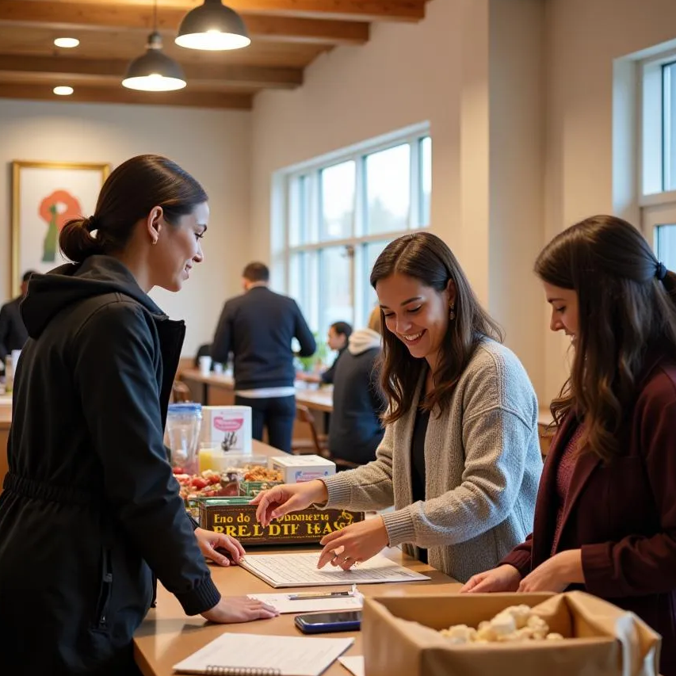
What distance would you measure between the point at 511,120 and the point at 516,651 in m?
5.68

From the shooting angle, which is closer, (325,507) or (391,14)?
(325,507)

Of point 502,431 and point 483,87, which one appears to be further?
point 483,87

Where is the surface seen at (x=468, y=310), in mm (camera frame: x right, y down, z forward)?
(286, -61, 2358)

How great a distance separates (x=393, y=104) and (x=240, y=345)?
2302 millimetres

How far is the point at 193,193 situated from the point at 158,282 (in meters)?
0.17

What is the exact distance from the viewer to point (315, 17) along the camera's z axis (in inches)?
318

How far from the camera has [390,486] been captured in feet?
8.47

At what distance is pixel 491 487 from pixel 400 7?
20.0 feet

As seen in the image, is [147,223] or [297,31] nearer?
[147,223]

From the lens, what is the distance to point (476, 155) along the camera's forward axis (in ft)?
21.7

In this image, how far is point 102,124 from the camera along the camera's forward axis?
11.5 m

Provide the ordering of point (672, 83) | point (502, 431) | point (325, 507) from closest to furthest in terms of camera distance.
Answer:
point (502, 431) < point (325, 507) < point (672, 83)

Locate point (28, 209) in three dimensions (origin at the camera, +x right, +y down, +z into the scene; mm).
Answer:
(-3215, -1331, 11309)

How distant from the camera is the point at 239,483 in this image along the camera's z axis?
2987 millimetres

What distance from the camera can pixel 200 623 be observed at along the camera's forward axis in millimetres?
1873

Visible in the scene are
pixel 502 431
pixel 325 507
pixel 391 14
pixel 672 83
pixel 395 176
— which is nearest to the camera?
pixel 502 431

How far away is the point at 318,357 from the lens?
32.7 ft

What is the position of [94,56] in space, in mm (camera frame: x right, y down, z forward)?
(-2248, -2599, 10088)

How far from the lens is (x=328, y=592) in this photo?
2.13m

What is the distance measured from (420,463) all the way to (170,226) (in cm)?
88

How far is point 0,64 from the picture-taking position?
986 cm

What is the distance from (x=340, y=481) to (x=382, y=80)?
255 inches
